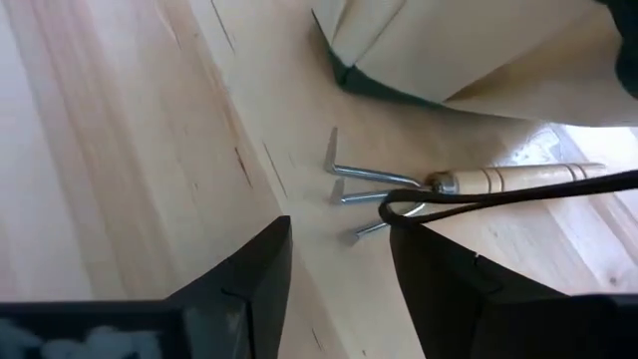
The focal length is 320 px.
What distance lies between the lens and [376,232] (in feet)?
0.460

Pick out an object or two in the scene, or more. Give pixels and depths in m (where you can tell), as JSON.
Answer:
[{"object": "thin dark cord", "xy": [518, 192]}, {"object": "wooden-handled rake", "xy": [469, 184], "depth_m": 0.147}]

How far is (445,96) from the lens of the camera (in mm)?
144

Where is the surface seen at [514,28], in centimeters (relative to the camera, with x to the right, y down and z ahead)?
(6.3, -4.8, 10.3)

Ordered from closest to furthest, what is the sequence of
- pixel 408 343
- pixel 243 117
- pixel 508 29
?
pixel 508 29
pixel 408 343
pixel 243 117

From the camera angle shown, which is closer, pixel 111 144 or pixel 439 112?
pixel 111 144

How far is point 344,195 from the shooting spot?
143mm

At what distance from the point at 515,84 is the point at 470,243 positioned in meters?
0.072

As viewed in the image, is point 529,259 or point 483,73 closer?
point 483,73

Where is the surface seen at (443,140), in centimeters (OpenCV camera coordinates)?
(6.6, -2.0, 17.0)

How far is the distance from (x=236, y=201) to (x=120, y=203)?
4.2cm

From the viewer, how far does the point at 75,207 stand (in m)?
0.116

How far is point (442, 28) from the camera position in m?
0.116

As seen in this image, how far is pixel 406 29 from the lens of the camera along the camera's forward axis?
12.3cm

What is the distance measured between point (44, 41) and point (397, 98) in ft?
0.539

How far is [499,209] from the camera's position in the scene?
0.526 feet

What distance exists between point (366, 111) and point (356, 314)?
0.096m

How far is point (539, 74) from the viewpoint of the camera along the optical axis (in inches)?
4.42
